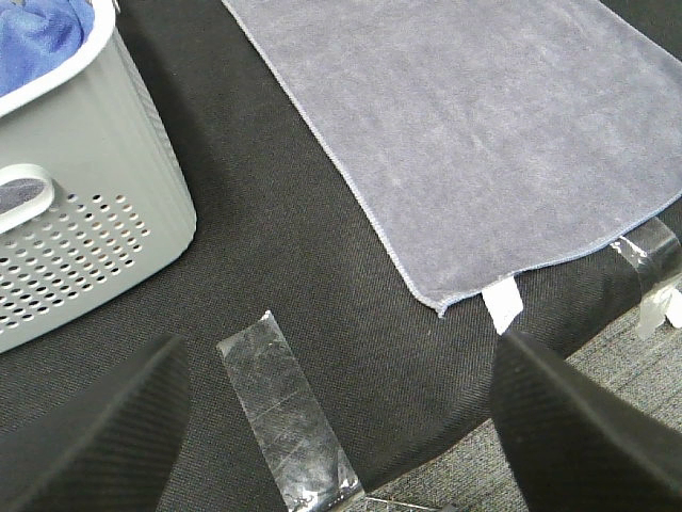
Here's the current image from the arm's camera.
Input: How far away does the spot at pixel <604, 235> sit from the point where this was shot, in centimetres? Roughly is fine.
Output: approximately 38cm
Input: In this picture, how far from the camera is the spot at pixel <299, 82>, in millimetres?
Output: approximately 491mm
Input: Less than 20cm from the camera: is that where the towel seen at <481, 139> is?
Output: nope
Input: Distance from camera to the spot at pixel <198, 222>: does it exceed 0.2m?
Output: yep
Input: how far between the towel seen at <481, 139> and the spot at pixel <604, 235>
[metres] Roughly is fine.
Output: approximately 0.12m
